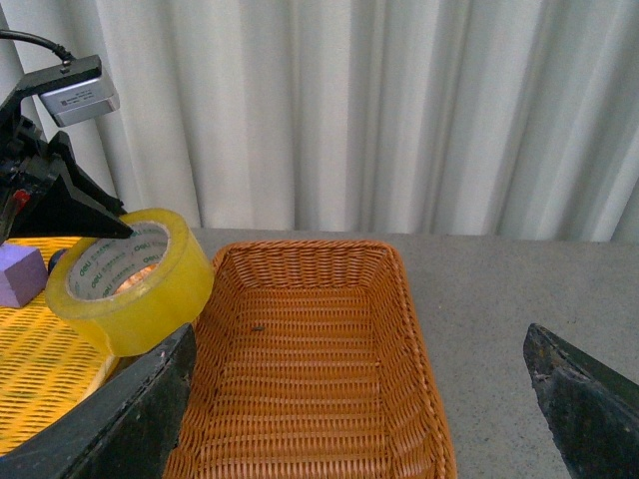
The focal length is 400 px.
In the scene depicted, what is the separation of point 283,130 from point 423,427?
1.589 ft

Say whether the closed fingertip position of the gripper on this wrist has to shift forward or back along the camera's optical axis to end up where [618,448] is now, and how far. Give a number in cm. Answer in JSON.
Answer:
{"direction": "back", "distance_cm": 2.8}

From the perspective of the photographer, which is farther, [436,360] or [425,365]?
[436,360]

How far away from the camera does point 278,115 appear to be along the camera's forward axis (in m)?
0.63

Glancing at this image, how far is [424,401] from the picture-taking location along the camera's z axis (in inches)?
13.31

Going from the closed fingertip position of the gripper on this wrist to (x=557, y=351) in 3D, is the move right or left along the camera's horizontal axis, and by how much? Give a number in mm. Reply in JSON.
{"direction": "right", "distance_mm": 44}

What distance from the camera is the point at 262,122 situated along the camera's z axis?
0.63m

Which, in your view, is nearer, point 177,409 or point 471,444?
point 177,409

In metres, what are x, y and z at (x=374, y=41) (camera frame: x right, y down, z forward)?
(0.083, -0.307, 0.598)

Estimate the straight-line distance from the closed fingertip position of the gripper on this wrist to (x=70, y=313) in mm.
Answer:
242

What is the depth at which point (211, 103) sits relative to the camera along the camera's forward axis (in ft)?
2.05

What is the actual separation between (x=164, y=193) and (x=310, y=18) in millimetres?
373

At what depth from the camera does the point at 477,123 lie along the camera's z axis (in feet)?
2.09

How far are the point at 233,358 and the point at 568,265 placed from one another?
21.66 inches

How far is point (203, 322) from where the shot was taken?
0.43 metres

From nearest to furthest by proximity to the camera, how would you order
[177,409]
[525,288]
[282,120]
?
[177,409]
[525,288]
[282,120]

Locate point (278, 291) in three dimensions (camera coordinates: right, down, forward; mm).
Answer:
(-58, 66, 553)

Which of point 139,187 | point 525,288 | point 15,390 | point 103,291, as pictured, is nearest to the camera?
point 103,291

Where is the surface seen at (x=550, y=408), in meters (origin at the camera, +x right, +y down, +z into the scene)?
(0.052, 0.037, 0.089)

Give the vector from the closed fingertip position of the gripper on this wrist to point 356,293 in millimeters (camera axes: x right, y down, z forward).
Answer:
(43, 46, 449)

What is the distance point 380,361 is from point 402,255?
0.856 feet

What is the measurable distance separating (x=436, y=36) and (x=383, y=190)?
259 millimetres

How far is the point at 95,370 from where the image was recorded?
17.15 inches

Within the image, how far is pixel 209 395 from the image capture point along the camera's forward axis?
1.289 feet

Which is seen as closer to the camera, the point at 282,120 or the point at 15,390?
the point at 15,390

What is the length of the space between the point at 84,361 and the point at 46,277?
0.19 metres

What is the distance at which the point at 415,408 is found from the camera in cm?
35.2
